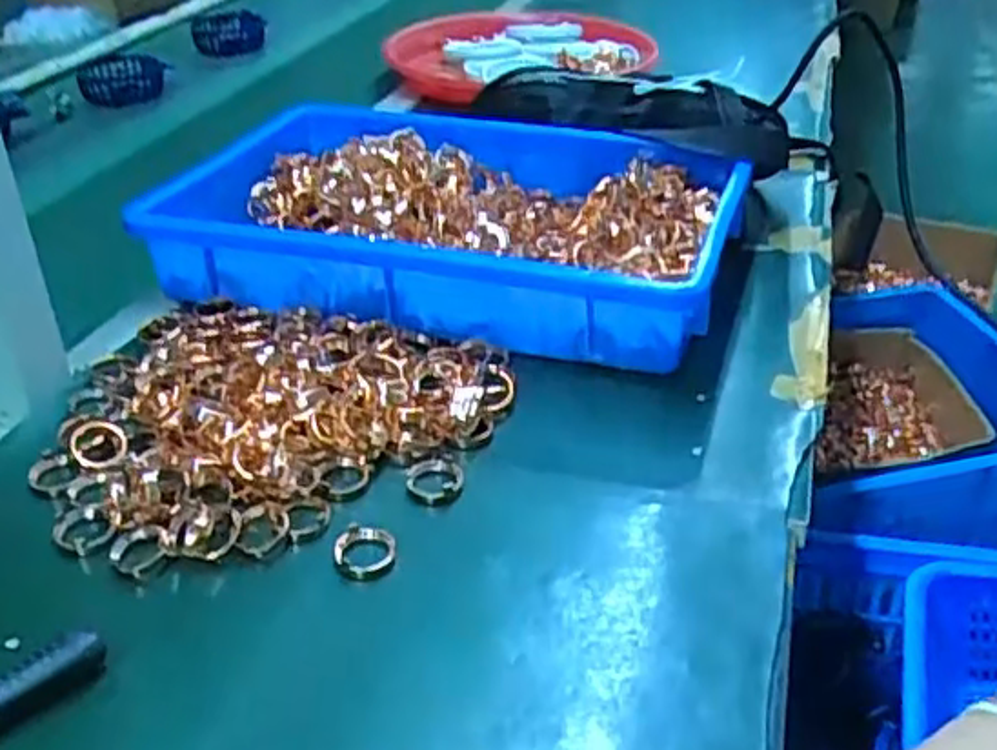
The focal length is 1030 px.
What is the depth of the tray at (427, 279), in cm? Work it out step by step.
Endpoints: (126, 204), (713, 295)
Physical size: about 39.6 cm
Size in pixels = sqrt((713 - 126)^2 + (295 - 204)^2) = 594 px
Distance from the camera = focal length * physical size / size in pixels = 1030 * 39.6 / 594 = 68.7 cm
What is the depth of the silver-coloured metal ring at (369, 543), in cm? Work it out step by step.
Endpoints: (332, 552), (396, 552)
Physical size: about 2.9 cm
Size in pixels = 396 - 332 = 64 px
Distance from the camera = focal length * physical size / size in pixels = 1030 * 2.9 / 64 = 46.7 cm
